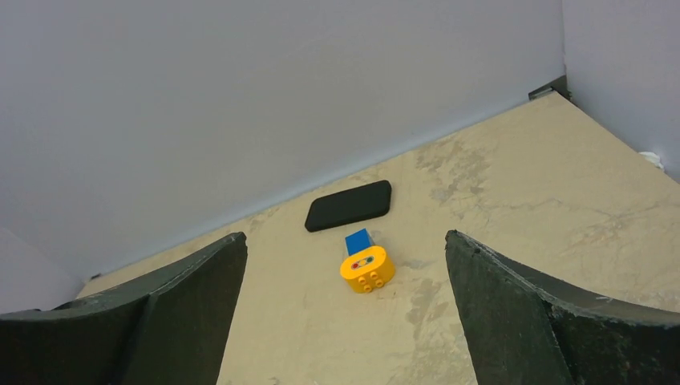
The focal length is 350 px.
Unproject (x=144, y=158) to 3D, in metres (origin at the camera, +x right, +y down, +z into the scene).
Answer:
(-0.397, -0.077, 0.679)

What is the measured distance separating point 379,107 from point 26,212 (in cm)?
80.7

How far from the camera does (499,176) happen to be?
0.48 metres

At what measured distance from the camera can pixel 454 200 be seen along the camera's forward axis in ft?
1.60

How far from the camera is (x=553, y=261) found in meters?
0.36

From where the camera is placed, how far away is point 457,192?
49.6 centimetres

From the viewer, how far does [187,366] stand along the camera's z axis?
9.5 centimetres

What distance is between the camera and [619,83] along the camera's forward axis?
44.5 centimetres

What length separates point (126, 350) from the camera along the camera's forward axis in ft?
0.23

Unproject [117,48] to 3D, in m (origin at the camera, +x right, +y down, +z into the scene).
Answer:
(-0.371, -0.241, 0.556)

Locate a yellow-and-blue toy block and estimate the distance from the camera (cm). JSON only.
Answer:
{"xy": [366, 265], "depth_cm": 42.8}

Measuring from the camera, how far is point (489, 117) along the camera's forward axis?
629mm

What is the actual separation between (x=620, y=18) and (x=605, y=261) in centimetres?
28.9

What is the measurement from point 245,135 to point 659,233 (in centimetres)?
60.3

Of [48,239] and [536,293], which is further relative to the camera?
[48,239]

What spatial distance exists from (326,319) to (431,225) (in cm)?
18.4

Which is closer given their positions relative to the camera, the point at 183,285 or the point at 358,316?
the point at 183,285

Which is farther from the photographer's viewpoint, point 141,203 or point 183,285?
point 141,203
